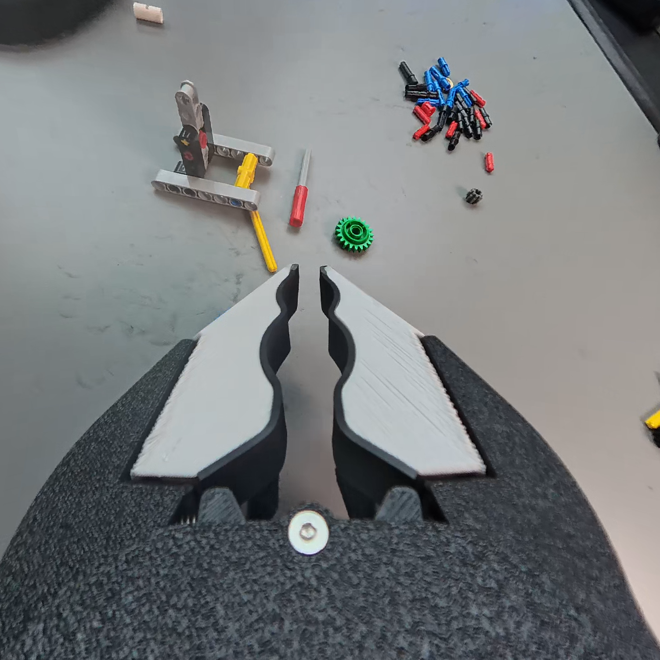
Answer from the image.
Tell me the distance between the camera and the spot at pixel (533, 273).
=> 226 mm
Check which of the spot at pixel (273, 382) and the spot at pixel (408, 112) is farther from the camera.
=> The spot at pixel (408, 112)
Give me the range from the camera to the spot at pixel (102, 480).
=> 62 mm
Compute the depth of the spot at pixel (36, 9) in camera coordinates.
=> 171 mm
camera to the spot at pixel (163, 98) distance pls
=> 193 mm
how far away is the spot at pixel (263, 158) from the camera in this shot
=> 189 mm
